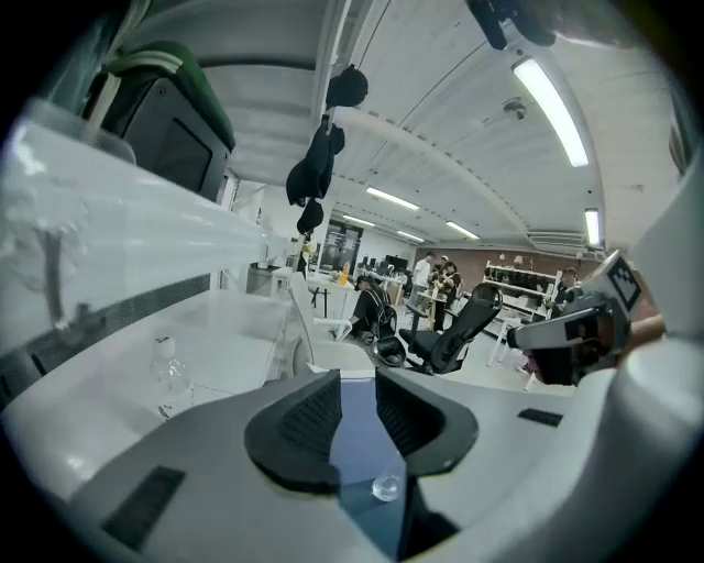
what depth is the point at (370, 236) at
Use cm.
491.7 centimeters

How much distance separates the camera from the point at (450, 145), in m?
1.679 meters

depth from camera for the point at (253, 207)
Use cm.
110.6 centimeters

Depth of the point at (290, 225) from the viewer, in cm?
435.6 centimeters

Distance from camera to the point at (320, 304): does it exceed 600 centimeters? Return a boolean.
False

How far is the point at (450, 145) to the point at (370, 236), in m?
3.375 meters

